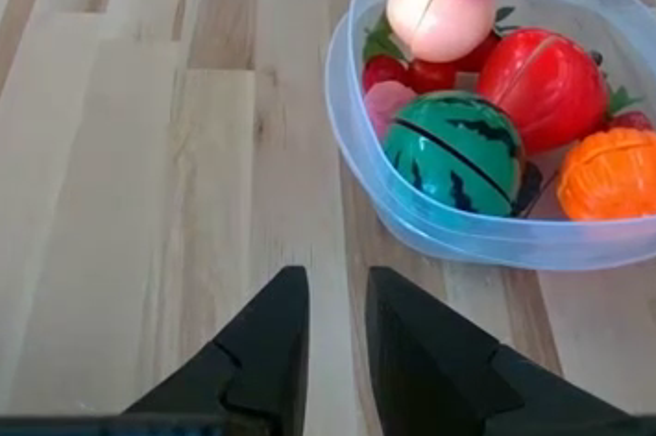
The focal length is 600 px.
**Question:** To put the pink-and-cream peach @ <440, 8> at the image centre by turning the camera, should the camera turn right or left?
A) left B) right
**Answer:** B) right

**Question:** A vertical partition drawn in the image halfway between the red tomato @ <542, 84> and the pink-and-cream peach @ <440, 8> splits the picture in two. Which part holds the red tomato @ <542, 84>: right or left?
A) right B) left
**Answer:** A) right

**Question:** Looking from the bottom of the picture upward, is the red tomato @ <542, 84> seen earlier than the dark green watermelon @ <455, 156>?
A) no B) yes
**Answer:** A) no

